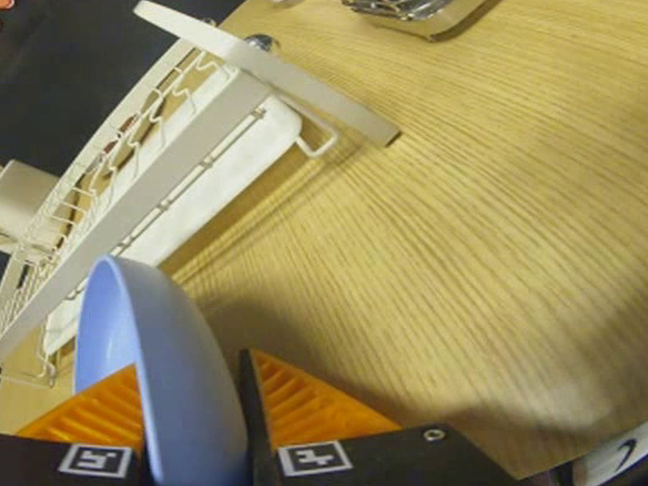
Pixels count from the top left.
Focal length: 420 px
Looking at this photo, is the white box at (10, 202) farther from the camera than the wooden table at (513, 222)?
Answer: yes
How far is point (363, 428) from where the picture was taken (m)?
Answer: Its depth is about 0.104 m.
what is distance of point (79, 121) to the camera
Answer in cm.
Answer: That's 69.9 cm.
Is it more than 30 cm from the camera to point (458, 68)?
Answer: no
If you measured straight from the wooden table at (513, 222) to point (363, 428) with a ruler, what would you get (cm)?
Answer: Somewhere around 9.1 cm.
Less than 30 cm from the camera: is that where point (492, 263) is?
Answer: yes
